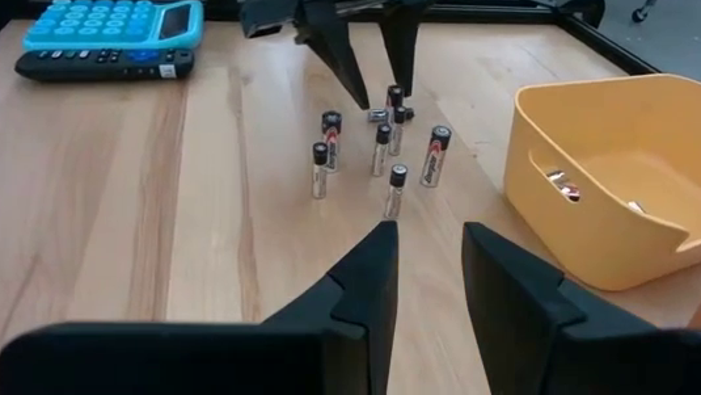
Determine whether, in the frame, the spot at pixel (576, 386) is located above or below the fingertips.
The spot at pixel (576, 386) appears below the fingertips in the frame.
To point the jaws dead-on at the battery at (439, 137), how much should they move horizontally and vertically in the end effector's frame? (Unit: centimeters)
The gripper should go 2.3 centimeters right and 3.5 centimeters down.
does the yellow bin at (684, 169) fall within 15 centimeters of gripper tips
no
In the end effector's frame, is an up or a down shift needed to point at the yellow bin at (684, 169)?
Shift down.
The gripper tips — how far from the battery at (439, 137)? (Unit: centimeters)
19.7 centimeters, roughly.
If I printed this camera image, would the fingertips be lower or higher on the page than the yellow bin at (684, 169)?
The fingertips are lower in the camera image.
